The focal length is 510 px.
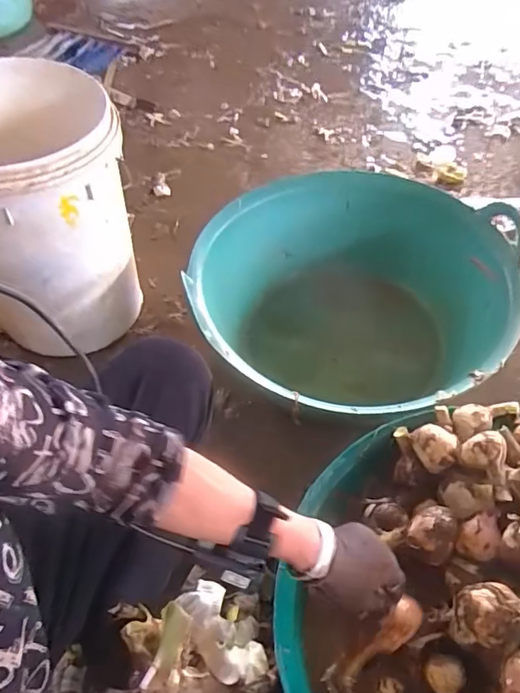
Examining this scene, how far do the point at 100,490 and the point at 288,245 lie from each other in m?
0.796

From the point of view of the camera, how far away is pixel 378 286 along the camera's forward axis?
3.423ft

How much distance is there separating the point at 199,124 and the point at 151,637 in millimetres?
1370

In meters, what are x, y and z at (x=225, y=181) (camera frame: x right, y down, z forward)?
(-0.083, -0.387, 1.361)

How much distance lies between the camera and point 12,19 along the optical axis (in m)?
1.937

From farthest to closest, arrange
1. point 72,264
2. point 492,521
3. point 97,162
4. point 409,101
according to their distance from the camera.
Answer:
point 409,101
point 72,264
point 97,162
point 492,521

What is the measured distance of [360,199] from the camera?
1036mm

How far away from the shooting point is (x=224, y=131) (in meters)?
1.526

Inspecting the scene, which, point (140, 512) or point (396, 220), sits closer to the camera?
point (140, 512)

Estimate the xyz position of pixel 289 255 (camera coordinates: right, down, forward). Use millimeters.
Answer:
(61, -173, 1094)

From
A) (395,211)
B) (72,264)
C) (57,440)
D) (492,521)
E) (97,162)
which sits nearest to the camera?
(57,440)

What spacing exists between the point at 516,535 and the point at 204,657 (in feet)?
1.222

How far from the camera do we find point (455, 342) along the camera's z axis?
0.920m

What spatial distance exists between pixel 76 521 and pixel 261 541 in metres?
0.190

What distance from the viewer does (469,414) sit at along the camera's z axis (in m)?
0.638

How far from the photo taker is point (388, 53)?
1.774 meters

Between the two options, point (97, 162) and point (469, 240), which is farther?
point (469, 240)

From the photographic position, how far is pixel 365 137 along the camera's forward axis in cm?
144.6

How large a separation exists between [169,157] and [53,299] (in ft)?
2.380

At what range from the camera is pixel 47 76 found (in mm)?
903

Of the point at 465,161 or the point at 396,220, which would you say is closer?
the point at 396,220

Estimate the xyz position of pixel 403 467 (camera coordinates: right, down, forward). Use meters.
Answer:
(0.187, 0.160, 0.637)

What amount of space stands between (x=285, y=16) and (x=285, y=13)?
0.024 meters
